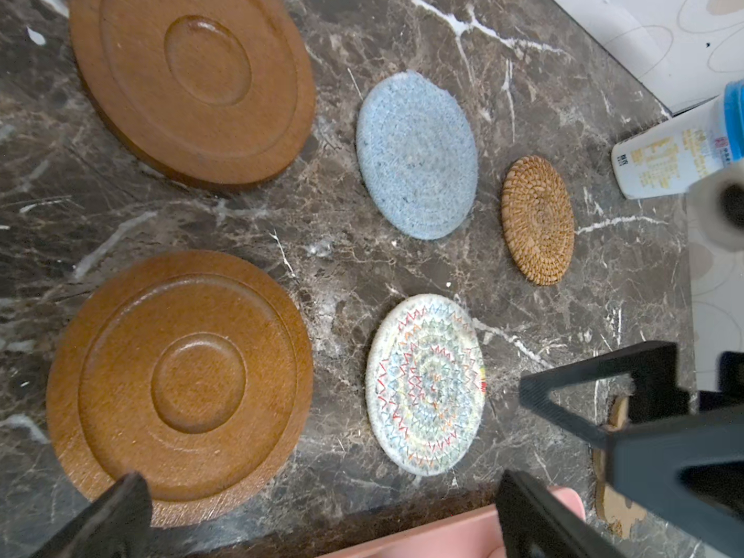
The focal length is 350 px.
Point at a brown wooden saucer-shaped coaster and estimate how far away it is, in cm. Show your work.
Position in the image: (183, 375)
Endpoints: (63, 336), (299, 434)
Size in pixels = √((299 − 63)² + (434 − 336)²) = 256 px
Real size ≈ 10.7 cm
Depth = focal length × real size ÷ size in pixels = 350 × 10.7 ÷ 256 = 14.6 cm
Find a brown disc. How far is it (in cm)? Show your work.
Position in the image: (193, 61)
Endpoints: (86, 83), (313, 83)
Size in pixels = 313 − 86 = 227 px
Real size ≈ 10.5 cm
Depth = focal length × real size ÷ size in pixels = 350 × 10.5 ÷ 227 = 16.2 cm
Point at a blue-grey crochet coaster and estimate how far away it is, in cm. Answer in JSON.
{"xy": [417, 154], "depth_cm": 23.4}
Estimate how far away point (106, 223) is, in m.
0.149
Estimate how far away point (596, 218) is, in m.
0.373
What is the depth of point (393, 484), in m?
0.216
